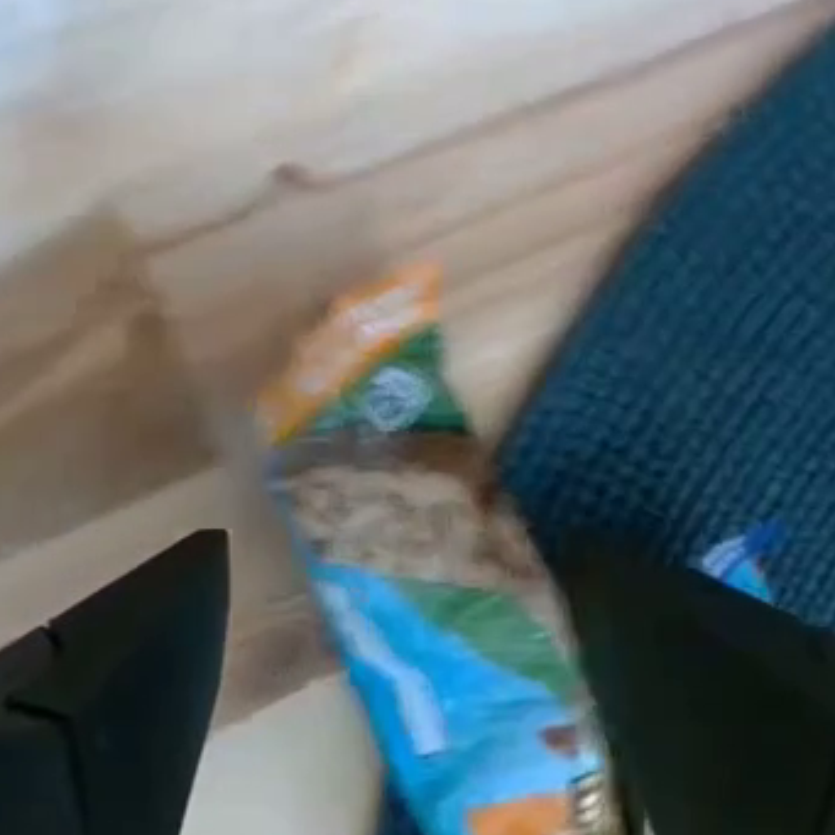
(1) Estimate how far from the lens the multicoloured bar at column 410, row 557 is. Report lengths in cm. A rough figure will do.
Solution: about 11 centimetres
